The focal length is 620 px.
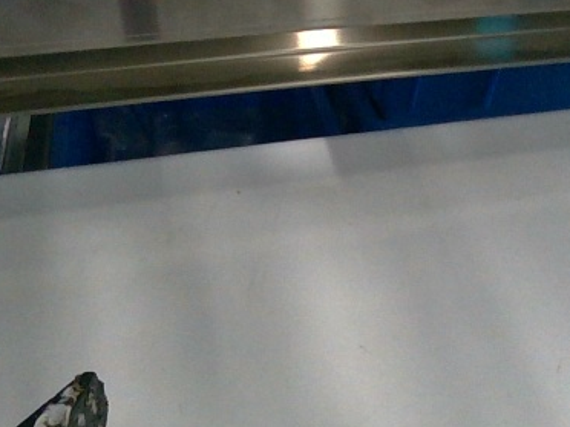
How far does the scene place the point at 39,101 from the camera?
0.304m

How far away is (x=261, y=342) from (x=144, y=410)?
6.7 centimetres

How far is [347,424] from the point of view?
29.3cm

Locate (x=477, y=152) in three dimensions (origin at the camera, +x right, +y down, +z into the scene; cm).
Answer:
(12.8, -4.1, 41.0)

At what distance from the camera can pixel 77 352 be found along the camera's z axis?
1.034 feet

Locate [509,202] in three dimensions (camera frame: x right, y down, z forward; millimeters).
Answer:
(141, -7, 384)

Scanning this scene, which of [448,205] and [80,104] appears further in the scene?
[448,205]

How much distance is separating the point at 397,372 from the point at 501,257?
10.1cm

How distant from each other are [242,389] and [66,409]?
0.227 m

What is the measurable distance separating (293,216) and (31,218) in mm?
153

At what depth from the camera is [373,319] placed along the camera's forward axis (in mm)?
330

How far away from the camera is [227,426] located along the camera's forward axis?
0.292m

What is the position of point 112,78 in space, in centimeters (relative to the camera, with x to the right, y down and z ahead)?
(-8.4, -6.5, 31.0)

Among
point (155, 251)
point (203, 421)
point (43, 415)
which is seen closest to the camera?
point (43, 415)

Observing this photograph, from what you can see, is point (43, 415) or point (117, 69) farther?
point (117, 69)

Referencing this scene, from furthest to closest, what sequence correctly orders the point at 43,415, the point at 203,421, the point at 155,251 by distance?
the point at 155,251
the point at 203,421
the point at 43,415

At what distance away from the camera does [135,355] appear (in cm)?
31.5

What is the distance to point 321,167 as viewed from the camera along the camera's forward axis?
397 mm

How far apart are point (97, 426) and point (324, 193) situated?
297 mm

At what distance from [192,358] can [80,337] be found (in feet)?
0.195

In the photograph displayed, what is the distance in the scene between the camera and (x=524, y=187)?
392mm

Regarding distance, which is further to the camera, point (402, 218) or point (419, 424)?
point (402, 218)

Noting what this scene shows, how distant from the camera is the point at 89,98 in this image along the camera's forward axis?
0.308 meters
